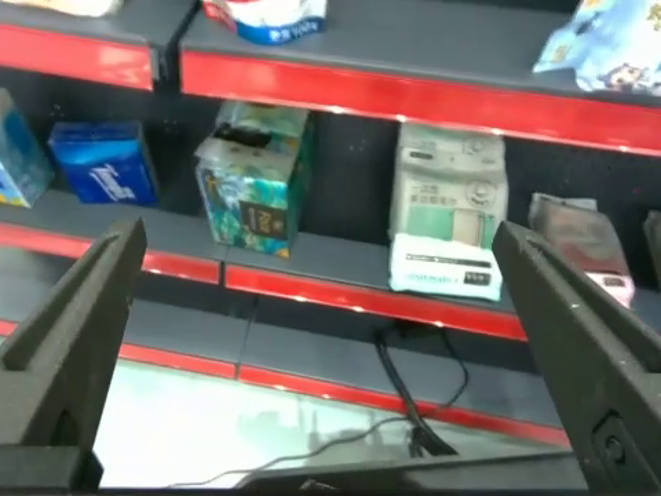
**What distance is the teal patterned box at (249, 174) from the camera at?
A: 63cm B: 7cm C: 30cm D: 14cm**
A: 63cm

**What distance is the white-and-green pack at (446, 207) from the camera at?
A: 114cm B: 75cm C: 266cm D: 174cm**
B: 75cm

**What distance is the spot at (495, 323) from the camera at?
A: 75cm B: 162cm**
A: 75cm

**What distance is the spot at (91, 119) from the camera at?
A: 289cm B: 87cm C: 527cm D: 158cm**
B: 87cm

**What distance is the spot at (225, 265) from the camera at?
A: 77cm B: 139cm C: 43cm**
A: 77cm

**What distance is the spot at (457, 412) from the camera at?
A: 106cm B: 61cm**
A: 106cm

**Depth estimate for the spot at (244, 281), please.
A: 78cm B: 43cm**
A: 78cm

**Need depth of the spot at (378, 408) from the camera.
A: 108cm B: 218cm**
A: 108cm

